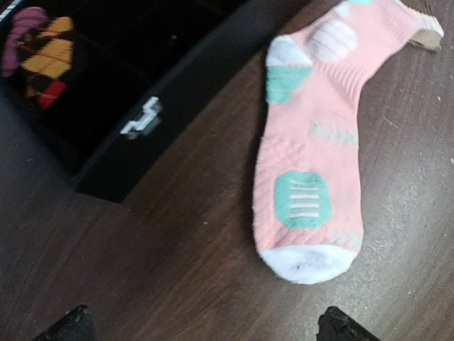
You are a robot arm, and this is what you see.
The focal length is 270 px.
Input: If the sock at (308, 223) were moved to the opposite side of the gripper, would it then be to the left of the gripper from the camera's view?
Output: yes
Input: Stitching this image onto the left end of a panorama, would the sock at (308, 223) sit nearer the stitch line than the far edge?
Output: yes
